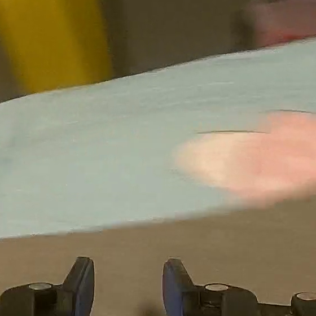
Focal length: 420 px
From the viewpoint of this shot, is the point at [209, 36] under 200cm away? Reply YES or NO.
YES.

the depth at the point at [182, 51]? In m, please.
Roughly 1.279m.

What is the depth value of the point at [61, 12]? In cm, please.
Roughly 113.2cm.

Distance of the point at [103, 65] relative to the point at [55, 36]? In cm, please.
Roughly 18.1cm.

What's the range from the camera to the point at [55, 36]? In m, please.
Roughly 1.178m.

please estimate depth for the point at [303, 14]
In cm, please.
Roughly 100.0cm.

